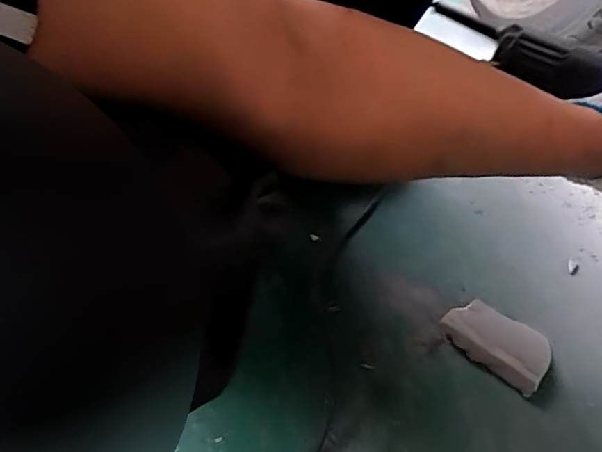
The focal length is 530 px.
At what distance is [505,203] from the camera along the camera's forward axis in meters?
0.645

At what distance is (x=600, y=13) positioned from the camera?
618 mm

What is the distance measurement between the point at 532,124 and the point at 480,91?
0.142ft

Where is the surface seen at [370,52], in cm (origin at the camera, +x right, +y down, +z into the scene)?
(3.7, -9.2, 28.5)

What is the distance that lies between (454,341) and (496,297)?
7.4 centimetres

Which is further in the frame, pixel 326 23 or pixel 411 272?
pixel 411 272

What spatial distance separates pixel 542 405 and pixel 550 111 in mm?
277

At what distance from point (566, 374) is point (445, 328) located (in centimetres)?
11.5

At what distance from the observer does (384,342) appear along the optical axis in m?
0.523

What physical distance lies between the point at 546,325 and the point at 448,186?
20.2 centimetres

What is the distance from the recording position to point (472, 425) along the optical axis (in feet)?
1.543

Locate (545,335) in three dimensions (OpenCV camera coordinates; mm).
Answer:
(240, 107, 525)

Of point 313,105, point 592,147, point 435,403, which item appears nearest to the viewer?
point 313,105

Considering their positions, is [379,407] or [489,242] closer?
[379,407]

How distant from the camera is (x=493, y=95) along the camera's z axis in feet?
1.077

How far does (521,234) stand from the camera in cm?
61.4

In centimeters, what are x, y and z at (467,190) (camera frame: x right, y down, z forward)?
(20.4, -4.4, 65.6)

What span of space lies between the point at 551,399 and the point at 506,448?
67 millimetres

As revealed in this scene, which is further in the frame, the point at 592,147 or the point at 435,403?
the point at 435,403

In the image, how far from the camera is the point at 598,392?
1.610 feet

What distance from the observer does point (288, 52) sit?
0.853ft

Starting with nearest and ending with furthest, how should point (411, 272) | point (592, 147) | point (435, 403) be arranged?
point (592, 147)
point (435, 403)
point (411, 272)

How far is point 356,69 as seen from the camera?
276mm
